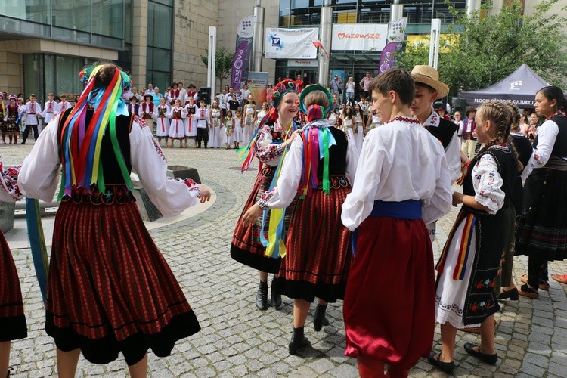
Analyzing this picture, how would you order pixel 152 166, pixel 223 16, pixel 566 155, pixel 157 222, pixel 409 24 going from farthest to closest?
1. pixel 223 16
2. pixel 409 24
3. pixel 157 222
4. pixel 566 155
5. pixel 152 166

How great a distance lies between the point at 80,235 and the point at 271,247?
1.53 meters

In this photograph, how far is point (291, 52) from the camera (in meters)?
27.8

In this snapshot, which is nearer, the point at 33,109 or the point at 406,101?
the point at 406,101

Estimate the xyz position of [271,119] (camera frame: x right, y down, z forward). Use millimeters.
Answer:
(-102, -600, 4141)

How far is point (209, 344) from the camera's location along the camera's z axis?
3.38 meters

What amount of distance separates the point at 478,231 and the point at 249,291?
214 cm

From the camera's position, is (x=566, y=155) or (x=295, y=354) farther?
(x=566, y=155)

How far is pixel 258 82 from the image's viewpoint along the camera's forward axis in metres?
24.0

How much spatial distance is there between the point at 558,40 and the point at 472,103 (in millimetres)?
9529

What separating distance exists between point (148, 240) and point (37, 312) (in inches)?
72.5

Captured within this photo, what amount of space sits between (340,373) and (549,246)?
2657mm

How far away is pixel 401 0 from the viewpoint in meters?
26.2

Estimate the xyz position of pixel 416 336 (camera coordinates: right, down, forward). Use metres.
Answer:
(0.72, 0.81, 2.61)

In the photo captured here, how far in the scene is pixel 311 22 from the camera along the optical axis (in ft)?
96.1

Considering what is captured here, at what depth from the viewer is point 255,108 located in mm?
18422

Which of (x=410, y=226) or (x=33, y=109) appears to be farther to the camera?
(x=33, y=109)

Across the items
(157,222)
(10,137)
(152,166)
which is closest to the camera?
(152,166)

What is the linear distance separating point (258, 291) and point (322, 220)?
112 centimetres

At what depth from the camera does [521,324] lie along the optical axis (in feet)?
13.0

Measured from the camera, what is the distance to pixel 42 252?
2.77 m

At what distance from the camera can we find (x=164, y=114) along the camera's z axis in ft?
56.1

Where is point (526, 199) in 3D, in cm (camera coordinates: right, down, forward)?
(238, 10, 468)
